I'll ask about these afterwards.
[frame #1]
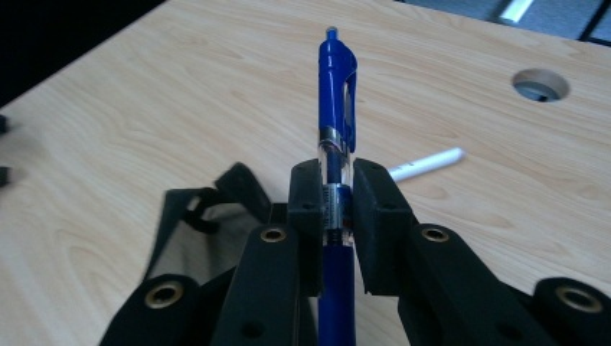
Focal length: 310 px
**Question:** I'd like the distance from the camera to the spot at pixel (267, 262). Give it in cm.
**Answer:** Around 6.4 centimeters.

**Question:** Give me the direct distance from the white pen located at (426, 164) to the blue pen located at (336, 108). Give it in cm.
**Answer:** Around 17.6 centimeters.

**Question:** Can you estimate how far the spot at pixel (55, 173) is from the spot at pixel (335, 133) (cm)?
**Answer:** Around 35.8 centimeters.

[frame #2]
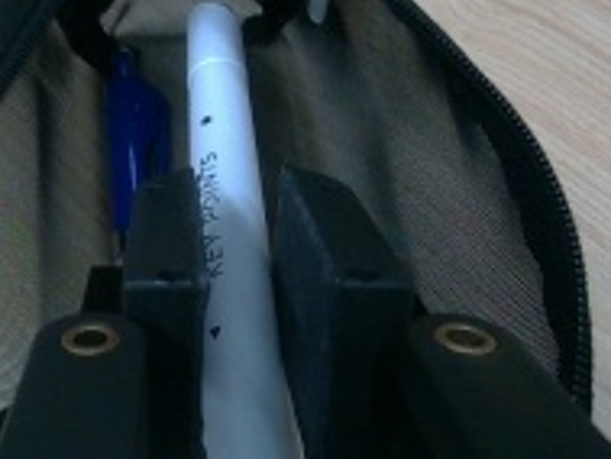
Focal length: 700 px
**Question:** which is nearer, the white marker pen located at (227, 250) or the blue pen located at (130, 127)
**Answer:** The white marker pen.

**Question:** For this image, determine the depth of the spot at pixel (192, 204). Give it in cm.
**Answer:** Around 9.4 centimeters.

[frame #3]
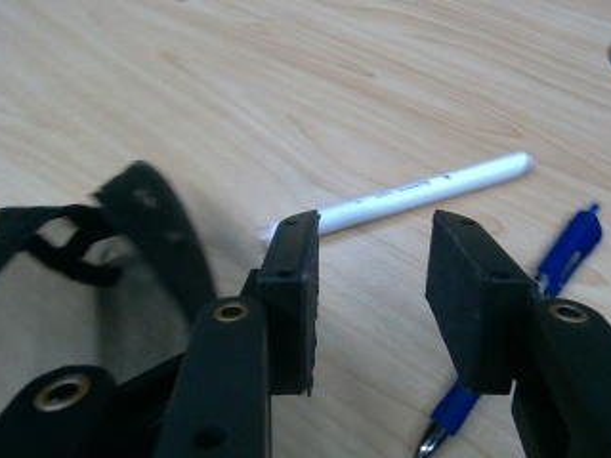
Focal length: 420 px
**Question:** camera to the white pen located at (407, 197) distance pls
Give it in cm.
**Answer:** Around 20.6 centimeters.

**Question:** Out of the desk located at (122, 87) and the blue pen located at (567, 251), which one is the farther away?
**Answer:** The desk.

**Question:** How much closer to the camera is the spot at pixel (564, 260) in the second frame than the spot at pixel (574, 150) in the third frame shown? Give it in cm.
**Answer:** 12.6 centimeters.

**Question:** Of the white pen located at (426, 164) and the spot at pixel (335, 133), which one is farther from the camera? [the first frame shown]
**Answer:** The white pen located at (426, 164).

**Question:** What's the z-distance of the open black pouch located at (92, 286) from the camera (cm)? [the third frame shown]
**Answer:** Around 21.3 centimeters.

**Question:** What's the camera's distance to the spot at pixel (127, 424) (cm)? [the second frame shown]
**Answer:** Around 6.0 centimeters.

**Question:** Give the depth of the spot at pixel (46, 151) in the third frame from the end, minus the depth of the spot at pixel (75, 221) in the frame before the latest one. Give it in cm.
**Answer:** 18.2 centimeters.

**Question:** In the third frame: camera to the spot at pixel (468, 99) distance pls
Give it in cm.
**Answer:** Around 24.7 centimeters.

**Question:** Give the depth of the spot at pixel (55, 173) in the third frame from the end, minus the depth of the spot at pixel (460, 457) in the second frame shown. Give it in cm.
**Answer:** 27.0 centimeters.

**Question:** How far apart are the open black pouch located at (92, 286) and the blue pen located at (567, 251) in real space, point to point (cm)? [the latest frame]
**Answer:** Around 22.9 centimeters.

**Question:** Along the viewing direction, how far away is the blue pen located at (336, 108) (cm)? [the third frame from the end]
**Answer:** Around 11.6 centimeters.

